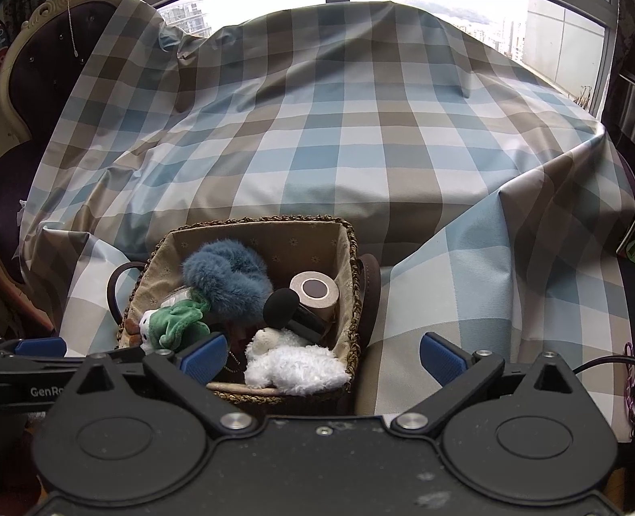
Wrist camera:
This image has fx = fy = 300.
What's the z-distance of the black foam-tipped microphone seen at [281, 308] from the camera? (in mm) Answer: 254 millimetres
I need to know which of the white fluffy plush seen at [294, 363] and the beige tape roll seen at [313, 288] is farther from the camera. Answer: the beige tape roll
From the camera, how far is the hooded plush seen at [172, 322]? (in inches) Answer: 8.4 inches
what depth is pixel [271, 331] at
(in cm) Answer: 24.6 centimetres
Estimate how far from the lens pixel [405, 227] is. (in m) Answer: 0.332 metres
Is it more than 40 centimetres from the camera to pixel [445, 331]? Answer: no
